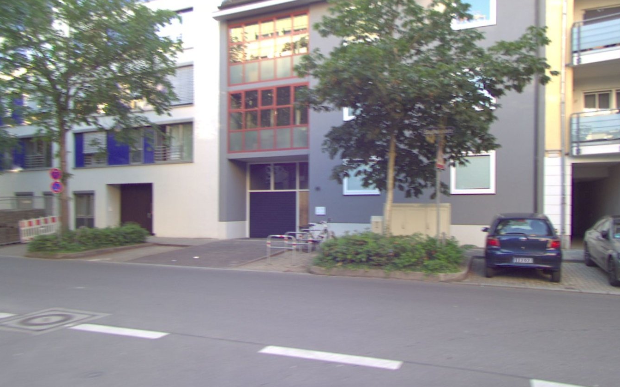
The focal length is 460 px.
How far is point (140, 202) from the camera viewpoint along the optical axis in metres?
23.8

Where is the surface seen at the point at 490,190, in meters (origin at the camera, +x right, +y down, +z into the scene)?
(6.35, -0.10, 16.60)

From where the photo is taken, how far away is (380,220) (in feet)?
48.6

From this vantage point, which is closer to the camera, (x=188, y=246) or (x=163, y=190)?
(x=188, y=246)

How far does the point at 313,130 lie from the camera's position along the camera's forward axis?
19.2 meters

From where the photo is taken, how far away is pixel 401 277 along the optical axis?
35.7 ft

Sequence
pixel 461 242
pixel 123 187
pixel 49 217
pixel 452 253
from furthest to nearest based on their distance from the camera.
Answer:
pixel 123 187
pixel 49 217
pixel 461 242
pixel 452 253

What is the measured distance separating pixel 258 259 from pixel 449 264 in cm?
585

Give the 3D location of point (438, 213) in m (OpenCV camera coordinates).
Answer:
(3.86, 0.59, 14.07)

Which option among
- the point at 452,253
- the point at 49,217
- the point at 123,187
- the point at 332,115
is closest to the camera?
the point at 452,253

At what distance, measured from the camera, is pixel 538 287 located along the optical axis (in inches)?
393

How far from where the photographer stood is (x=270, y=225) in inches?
864

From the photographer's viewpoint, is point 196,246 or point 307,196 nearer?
point 196,246

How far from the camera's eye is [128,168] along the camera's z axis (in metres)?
22.8

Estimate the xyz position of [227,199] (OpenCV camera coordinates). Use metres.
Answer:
(-3.77, 0.24, 20.68)

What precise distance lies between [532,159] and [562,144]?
98 cm

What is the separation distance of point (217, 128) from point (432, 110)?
11866 millimetres

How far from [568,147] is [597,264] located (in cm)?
444

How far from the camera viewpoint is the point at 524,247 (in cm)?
1066

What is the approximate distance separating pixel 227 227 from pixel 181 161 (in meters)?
3.92

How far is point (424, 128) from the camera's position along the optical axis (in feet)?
37.2

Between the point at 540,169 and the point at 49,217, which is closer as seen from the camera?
the point at 540,169

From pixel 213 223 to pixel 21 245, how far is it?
8.07 metres
